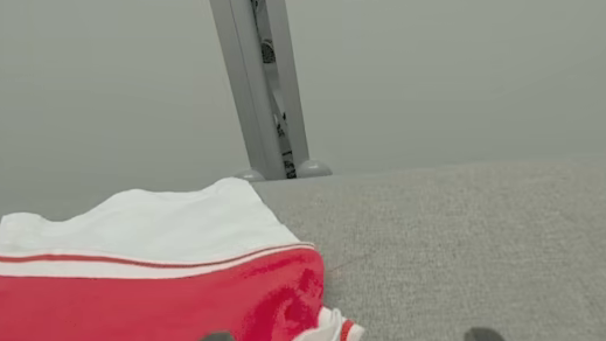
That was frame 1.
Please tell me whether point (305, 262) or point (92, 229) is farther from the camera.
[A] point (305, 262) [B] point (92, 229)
B
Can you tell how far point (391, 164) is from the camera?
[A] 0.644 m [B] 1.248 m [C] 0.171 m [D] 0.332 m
A
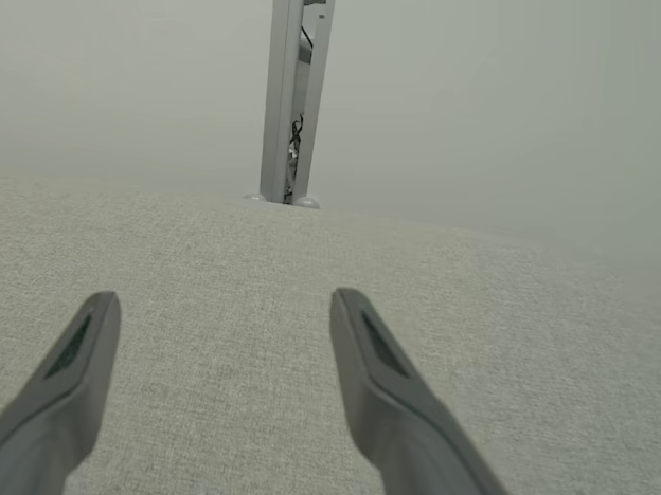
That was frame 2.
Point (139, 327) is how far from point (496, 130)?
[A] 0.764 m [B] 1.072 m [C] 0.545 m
C
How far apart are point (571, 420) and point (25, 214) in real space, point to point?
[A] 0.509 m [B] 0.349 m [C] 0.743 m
B
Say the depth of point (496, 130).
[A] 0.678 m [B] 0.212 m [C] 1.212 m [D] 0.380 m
A
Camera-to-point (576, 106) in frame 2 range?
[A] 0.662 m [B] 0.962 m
A
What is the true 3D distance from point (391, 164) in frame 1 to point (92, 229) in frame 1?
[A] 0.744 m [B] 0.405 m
B
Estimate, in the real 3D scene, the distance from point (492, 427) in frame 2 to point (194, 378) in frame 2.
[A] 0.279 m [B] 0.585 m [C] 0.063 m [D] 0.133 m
D
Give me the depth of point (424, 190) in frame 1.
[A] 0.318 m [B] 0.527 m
A
